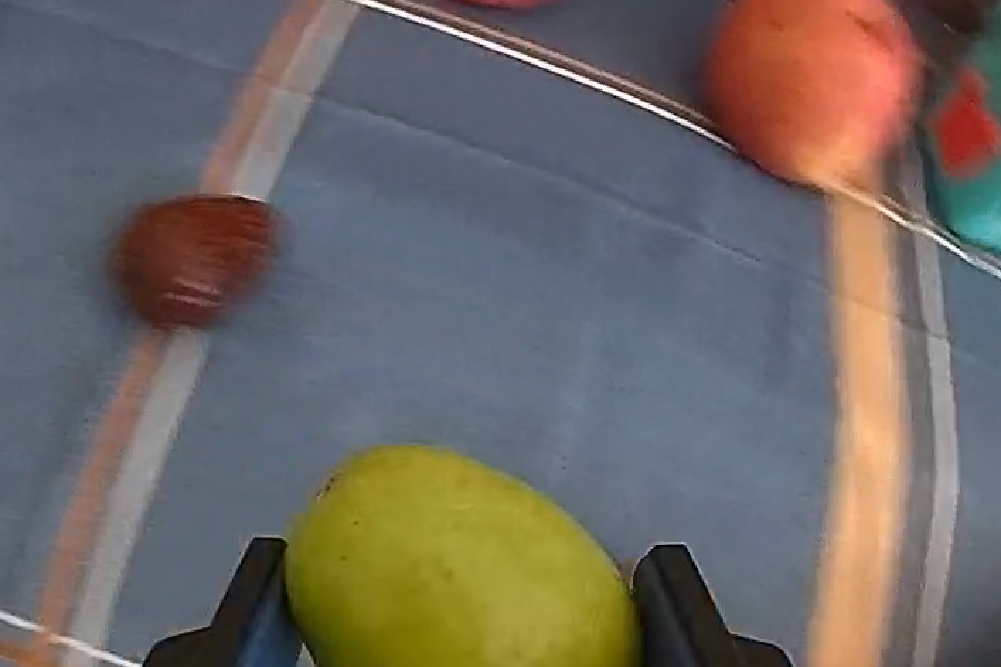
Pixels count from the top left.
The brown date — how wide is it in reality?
4.0 centimeters.

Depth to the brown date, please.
20.7 centimeters.

